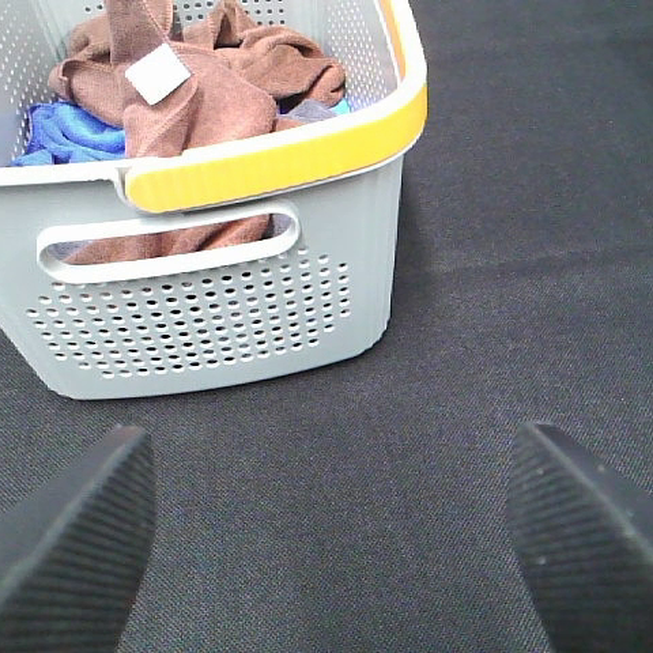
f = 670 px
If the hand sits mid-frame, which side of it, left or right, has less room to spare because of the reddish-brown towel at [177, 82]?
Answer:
left
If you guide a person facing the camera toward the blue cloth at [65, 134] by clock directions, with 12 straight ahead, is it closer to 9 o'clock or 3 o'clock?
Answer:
3 o'clock
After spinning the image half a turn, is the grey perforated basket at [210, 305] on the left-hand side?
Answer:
no
